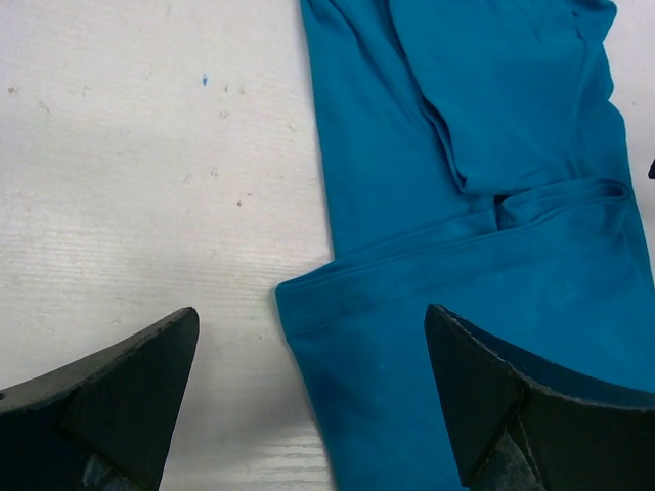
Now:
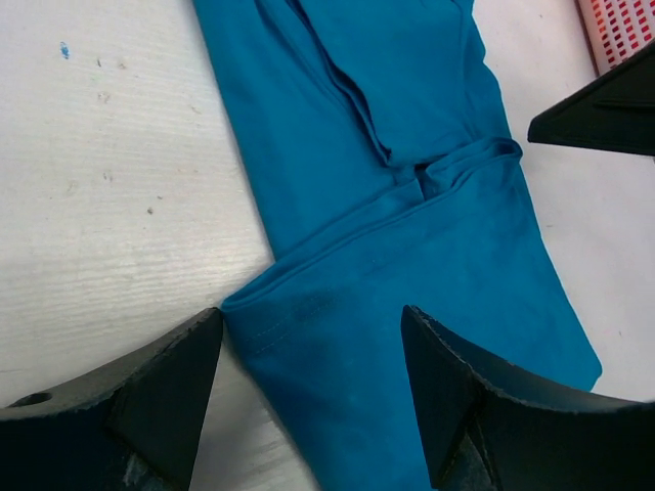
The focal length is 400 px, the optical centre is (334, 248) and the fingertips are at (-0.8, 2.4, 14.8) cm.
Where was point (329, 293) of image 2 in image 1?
[376, 298]
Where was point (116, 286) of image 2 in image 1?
[202, 256]
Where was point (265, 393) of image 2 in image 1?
[302, 371]
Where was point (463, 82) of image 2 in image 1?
[575, 119]
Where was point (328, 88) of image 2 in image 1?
[415, 117]
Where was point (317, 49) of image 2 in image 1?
[411, 83]
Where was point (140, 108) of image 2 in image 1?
[249, 124]
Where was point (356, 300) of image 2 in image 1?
[402, 311]
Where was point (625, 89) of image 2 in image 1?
out of view
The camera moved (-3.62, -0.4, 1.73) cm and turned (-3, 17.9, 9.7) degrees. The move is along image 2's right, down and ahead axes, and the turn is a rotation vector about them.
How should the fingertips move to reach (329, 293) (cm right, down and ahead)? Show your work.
Match in image 1: (376, 298)
Lens distortion: small
Without the rotation = (376, 298) rotated by (3, -17.9, -9.7) degrees = (257, 280)
Parallax in x = 257 - 329 = -72 px
Pixels from centre = 257 - 334 = -77 px
Depth = (focal length * move right - pixels from centre * move ahead) / parallax = (400 * (-3.62) - (-77) * 1.73) / (-72) = (-1448 - (-133.21)) / (-72) = -1314.79 / (-72) = 18.3 cm
Right of the camera = (x - centre x) * depth / focal length = (329 - 334) * 18.3 / 400 = -0.2 cm
Down from the camera = (y - centre y) * depth / focal length = (293 - 248) * 18.3 / 400 = 2.1 cm
Offset = (right, down, depth) - fingertips = (-0.2, 2.1, 18.3) - (-0.8, 2.4, 14.8) = (0.6, -0.3, 3.5) cm
Would the fingertips close on that exact spot? no
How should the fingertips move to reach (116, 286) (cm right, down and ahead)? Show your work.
Match in image 1: (202, 256)
Lens distortion: small
Without the rotation = (202, 256) rotated by (3, -17.9, -9.7) degrees = (45, 272)
Parallax in x = 45 - 116 = -71 px
Pixels from centre = 45 - 334 = -289 px
Depth = (focal length * move right - pixels from centre * move ahead) / parallax = (400 * (-3.62) - (-289) * 1.73) / (-71) = (-1448 - (-499.97)) / (-71) = -948.03 / (-71) = 13.4 cm
Right of the camera = (x - centre x) * depth / focal length = (116 - 334) * 13.4 / 400 = -7.3 cm
Down from the camera = (y - centre y) * depth / focal length = (286 - 248) * 13.4 / 400 = 1.3 cm
Offset = (right, down, depth) - fingertips = (-7.3, 1.3, 13.4) - (-0.8, 2.4, 14.8) = (-6.5, -1.1, -1.4) cm
Would the fingertips close on that exact spot? no
